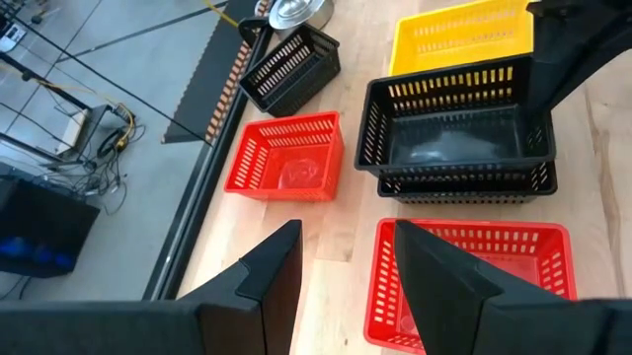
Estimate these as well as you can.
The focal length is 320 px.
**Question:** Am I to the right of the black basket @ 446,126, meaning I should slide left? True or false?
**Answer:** false

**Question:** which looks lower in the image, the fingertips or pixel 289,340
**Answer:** pixel 289,340

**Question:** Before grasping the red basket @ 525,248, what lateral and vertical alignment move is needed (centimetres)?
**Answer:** right: 17.1 centimeters; down: 9.5 centimeters

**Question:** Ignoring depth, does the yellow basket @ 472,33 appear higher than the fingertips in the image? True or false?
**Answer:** true

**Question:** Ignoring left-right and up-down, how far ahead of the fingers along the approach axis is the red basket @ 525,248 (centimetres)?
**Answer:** roughly 14.6 centimeters

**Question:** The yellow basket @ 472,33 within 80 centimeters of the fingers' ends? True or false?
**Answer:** true

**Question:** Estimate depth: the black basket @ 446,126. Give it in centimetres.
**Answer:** roughly 36.6 centimeters

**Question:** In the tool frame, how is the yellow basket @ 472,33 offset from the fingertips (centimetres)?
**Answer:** right: 18.5 centimeters; up: 9.4 centimeters; forward: 34.8 centimeters

